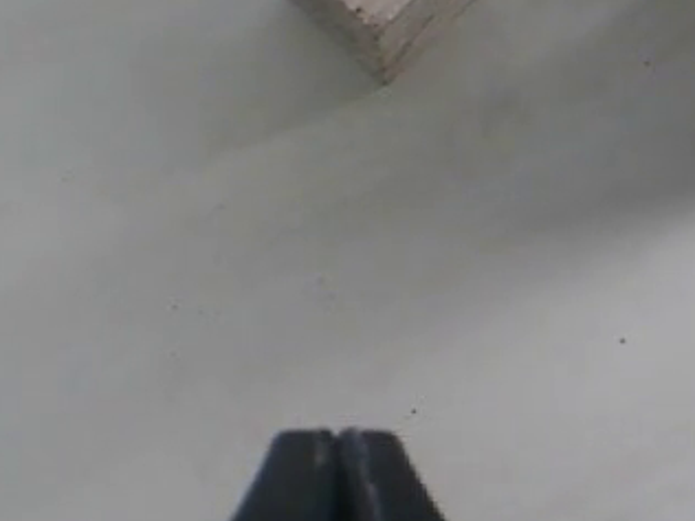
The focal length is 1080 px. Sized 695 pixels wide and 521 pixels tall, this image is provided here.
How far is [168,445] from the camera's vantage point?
1.144 feet

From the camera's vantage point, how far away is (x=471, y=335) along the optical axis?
346mm

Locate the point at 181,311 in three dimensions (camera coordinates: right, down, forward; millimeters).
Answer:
(-54, 17, 355)

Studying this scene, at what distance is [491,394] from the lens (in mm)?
343

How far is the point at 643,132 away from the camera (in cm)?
35.1

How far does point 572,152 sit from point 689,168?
3.7 centimetres

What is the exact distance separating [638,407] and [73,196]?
0.20 m

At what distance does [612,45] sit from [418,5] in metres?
0.07

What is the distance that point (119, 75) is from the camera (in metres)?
0.37

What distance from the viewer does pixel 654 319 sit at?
1.122ft

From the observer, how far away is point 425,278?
1.148 ft

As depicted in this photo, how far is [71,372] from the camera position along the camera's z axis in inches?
13.97

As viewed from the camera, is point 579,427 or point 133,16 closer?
point 579,427

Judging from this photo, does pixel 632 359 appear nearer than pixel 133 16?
Yes

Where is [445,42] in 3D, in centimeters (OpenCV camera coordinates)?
(3.3, -7.3, 36.1)

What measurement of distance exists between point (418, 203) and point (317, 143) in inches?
1.55

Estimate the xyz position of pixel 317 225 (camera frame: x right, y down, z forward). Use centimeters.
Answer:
(-1.0, -1.2, 35.5)

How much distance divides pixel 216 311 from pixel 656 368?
0.461 ft

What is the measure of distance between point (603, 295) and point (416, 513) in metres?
0.26

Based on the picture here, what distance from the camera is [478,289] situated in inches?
13.70
